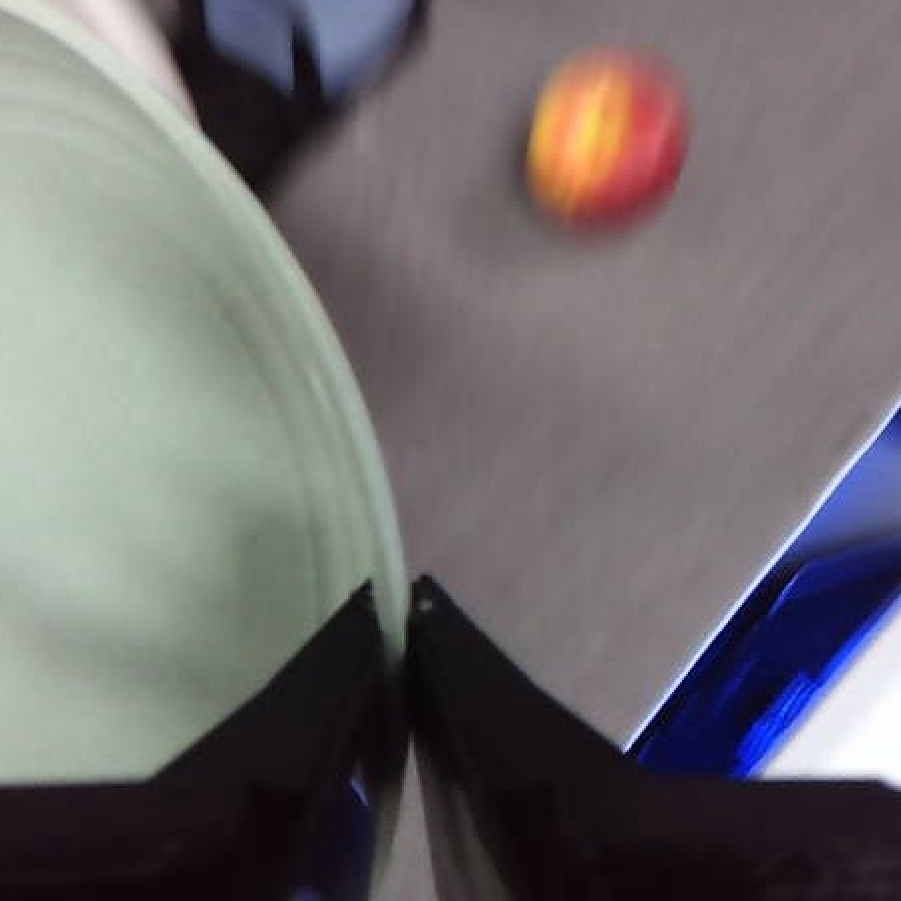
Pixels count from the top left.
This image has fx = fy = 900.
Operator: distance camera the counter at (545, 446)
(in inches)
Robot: 17.4 in
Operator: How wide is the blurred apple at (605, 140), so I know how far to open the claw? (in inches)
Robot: 3.0 in
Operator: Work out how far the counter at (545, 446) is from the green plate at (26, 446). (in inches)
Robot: 11.9 in
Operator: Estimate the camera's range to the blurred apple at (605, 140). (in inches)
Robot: 17.2 in
